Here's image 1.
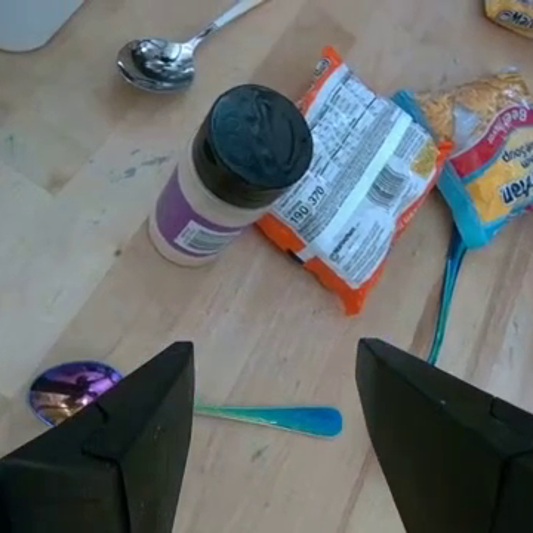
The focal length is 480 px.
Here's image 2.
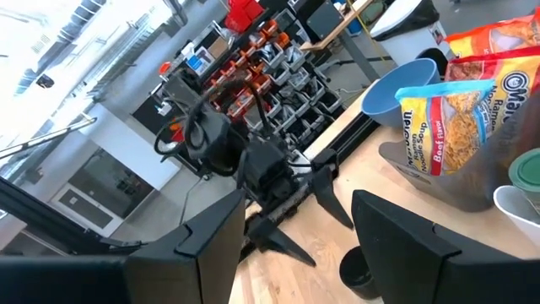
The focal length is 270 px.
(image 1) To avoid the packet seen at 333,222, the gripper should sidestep left.
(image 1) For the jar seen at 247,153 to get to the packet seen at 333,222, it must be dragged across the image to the right.
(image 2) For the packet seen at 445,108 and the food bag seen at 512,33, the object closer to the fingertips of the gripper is the packet.
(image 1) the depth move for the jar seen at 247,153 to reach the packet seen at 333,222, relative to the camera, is farther
